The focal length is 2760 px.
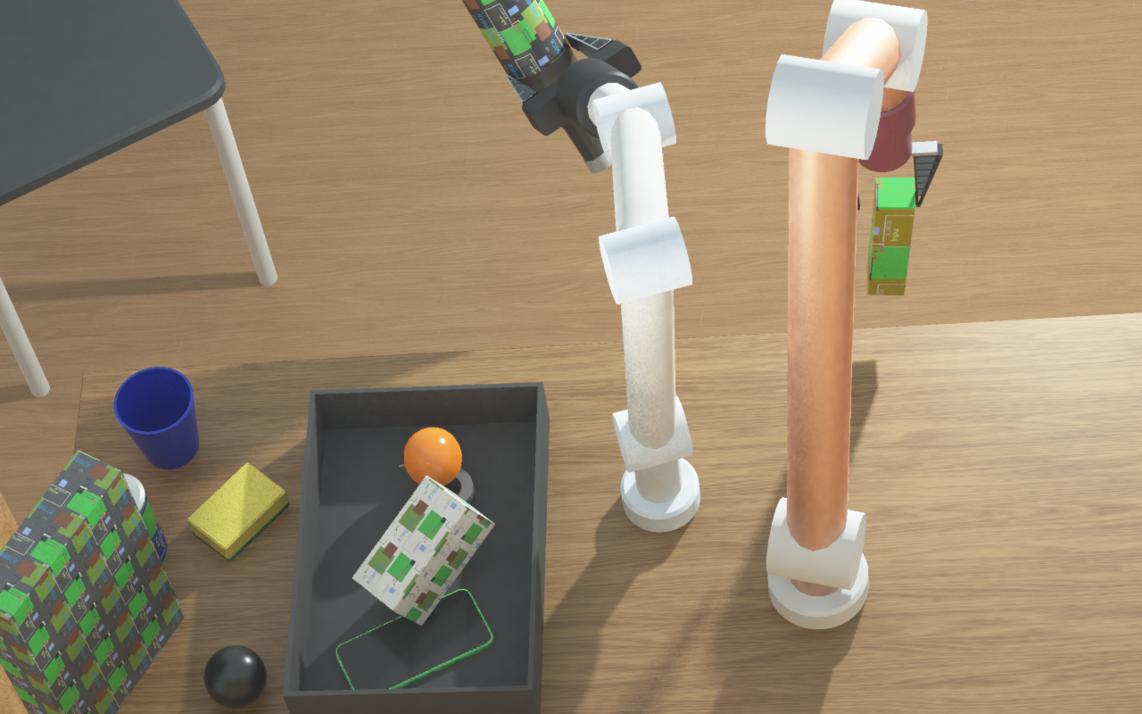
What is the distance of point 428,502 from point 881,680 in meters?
0.510

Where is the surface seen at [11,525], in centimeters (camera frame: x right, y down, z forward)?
(-70.6, 21.2, 348.4)

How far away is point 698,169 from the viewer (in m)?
4.246

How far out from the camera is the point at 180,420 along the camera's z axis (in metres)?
3.040

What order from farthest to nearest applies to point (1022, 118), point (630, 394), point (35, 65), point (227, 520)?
point (1022, 118)
point (35, 65)
point (227, 520)
point (630, 394)

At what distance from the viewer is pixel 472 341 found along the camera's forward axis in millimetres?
4104

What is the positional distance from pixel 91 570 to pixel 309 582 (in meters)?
0.292

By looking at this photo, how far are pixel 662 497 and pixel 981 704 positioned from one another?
406 millimetres

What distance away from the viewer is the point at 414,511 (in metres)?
2.927

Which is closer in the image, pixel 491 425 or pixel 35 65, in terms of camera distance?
pixel 491 425

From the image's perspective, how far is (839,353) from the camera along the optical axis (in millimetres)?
2629

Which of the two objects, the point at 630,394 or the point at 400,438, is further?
the point at 400,438

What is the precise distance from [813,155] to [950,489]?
0.684 metres

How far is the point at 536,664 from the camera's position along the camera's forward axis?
288.0 cm

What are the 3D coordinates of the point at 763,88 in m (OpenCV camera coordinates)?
(0.301, -0.420, 4.324)

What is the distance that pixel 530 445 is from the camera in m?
3.088

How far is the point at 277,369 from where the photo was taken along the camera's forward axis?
125.35 inches

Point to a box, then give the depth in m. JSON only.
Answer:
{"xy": [890, 236], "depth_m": 2.973}
